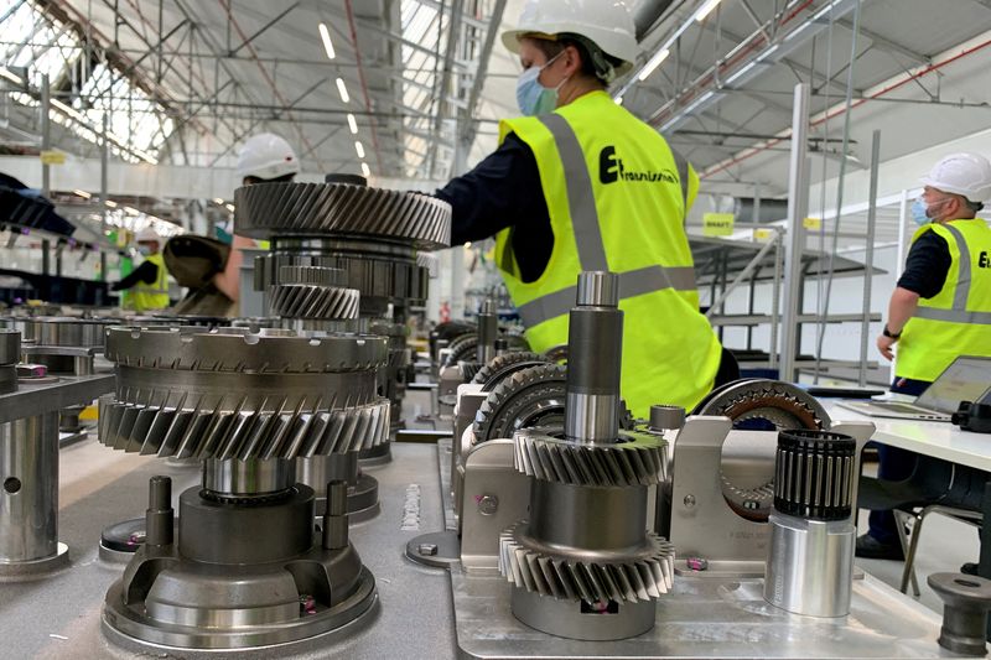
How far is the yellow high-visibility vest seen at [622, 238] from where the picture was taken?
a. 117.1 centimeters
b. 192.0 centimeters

b

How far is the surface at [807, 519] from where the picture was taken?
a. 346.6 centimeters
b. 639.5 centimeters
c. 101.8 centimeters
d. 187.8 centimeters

c

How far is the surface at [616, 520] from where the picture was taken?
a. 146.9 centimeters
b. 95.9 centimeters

b

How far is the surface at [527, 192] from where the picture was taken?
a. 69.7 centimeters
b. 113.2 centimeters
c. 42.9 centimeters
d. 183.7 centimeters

d

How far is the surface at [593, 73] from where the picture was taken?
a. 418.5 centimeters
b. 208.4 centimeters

b

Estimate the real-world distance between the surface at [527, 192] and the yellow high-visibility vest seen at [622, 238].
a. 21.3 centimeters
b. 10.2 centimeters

a

